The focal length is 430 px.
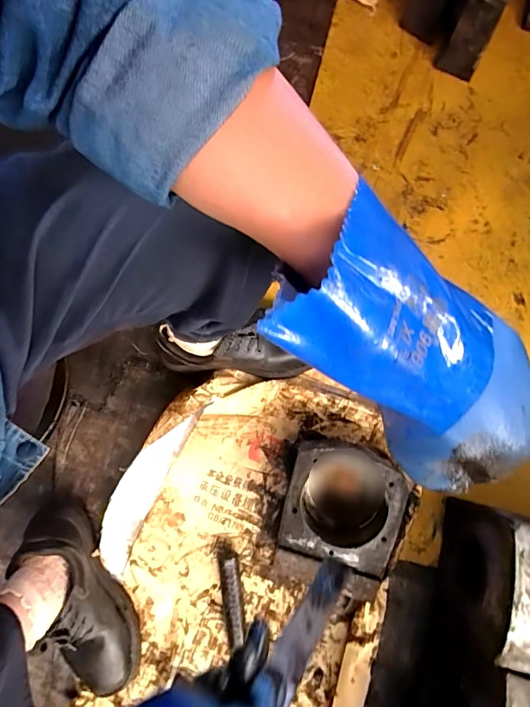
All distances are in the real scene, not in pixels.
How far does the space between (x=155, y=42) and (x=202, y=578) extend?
660 mm

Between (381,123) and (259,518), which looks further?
(381,123)

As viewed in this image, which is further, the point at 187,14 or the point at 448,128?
the point at 448,128

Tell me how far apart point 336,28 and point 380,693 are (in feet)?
3.681

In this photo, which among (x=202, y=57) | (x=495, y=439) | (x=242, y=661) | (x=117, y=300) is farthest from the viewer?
(x=242, y=661)

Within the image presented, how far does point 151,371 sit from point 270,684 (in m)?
0.459

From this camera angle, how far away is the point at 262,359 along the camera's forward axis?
640 mm

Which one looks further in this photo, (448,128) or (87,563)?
(448,128)

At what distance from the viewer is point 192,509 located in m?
0.659

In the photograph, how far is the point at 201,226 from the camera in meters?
0.261

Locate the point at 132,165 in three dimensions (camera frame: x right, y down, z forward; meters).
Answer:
(-0.065, -0.093, 0.207)

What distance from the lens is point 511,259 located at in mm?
687

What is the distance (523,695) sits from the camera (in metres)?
0.475

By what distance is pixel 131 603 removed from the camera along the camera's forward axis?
0.649 meters

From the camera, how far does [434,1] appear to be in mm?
671

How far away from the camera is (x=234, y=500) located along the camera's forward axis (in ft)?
2.119

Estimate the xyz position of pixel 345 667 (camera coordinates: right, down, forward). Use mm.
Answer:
(109, 423, 602)

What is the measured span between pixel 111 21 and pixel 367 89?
72.0 cm

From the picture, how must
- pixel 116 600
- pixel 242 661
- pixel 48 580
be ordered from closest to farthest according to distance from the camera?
pixel 242 661 < pixel 48 580 < pixel 116 600

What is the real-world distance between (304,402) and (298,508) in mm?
153

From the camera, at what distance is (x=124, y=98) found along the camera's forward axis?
0.187 metres

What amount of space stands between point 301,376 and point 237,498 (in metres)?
0.205

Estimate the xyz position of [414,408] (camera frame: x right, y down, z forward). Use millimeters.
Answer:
(74, 27, 211)
